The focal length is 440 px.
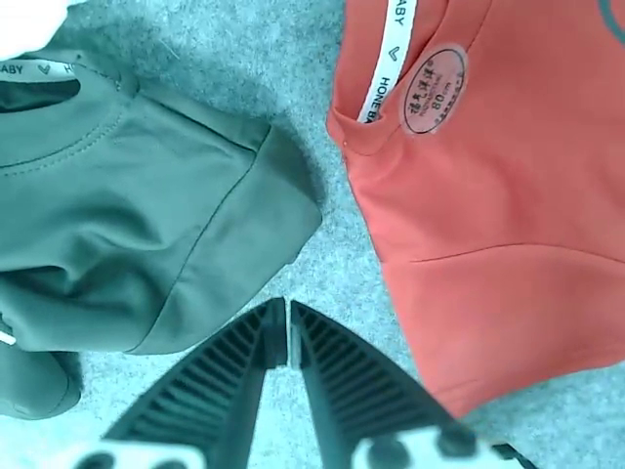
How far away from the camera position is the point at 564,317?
22.8cm

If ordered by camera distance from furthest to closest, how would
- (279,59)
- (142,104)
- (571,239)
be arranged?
(571,239)
(279,59)
(142,104)

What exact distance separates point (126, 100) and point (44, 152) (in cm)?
4.2

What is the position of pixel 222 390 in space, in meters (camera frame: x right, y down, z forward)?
(-0.019, 0.033, 0.093)

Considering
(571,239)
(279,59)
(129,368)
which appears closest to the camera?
(279,59)

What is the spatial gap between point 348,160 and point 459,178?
0.054 meters

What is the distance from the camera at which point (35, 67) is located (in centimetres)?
19.0

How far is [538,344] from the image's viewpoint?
0.765 ft

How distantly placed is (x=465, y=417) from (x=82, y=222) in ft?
0.727

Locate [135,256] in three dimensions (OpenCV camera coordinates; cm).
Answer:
(-7.6, 0.9, 19.0)

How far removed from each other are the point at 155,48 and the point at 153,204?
0.221ft

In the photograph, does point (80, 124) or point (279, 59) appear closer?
point (80, 124)

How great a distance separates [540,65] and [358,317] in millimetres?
142

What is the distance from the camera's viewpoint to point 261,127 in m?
0.179

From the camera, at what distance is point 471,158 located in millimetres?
200

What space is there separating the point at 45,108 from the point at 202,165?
0.205 ft

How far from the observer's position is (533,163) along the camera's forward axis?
203mm

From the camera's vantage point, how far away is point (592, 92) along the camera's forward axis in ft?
0.631

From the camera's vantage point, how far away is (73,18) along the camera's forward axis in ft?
0.610

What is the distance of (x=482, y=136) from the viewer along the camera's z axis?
0.649 ft

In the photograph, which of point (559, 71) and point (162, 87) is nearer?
point (162, 87)

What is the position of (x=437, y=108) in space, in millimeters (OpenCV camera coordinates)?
(52, -52, 183)
